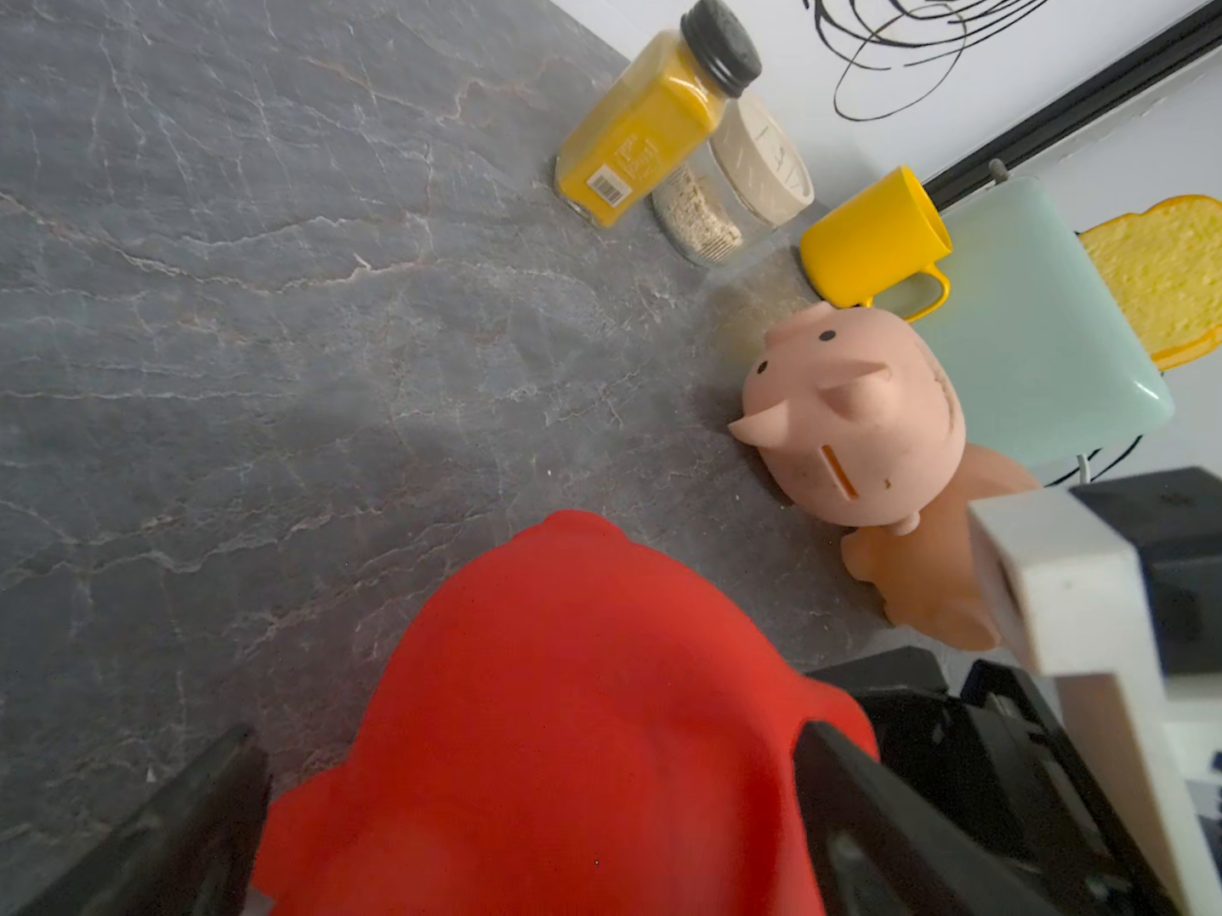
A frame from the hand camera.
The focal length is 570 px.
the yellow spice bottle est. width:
5 centimetres
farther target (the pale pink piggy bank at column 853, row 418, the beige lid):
the beige lid
